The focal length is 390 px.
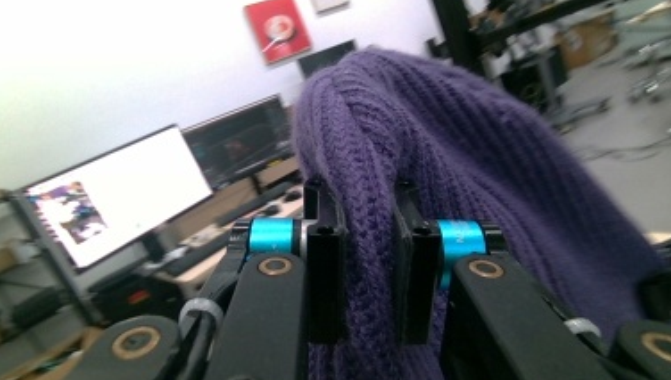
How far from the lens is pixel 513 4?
1170 mm

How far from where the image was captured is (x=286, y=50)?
3.450 m

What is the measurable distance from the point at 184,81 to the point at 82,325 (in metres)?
1.876

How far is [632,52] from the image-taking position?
3987 mm

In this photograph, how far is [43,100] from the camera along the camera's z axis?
8.126 feet

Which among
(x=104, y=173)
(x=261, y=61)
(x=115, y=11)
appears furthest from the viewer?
(x=261, y=61)

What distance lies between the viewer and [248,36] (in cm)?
324.9

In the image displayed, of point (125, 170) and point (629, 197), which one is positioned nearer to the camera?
point (125, 170)

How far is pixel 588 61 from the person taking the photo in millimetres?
4475

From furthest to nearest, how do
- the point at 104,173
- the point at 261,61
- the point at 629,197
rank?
1. the point at 261,61
2. the point at 629,197
3. the point at 104,173

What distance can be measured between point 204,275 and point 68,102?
6.714 ft

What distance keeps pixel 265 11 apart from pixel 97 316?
270.5 centimetres

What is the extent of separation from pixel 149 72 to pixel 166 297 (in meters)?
1.647

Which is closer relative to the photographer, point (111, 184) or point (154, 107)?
point (111, 184)

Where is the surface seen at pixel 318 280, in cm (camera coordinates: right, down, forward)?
(-0.4, 2.0, 8.4)

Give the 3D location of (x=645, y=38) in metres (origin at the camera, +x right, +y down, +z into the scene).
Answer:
(2.950, -1.449, 3.790)

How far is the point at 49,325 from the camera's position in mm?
2519

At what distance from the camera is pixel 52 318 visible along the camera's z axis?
2523 millimetres

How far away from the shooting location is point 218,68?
3.118 metres

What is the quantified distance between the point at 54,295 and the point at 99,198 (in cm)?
145.4

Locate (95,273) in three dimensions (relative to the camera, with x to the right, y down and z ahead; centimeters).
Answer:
(-168.9, 59.0, 264.4)

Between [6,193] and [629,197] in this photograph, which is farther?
[6,193]

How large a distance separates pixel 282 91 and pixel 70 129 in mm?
1665
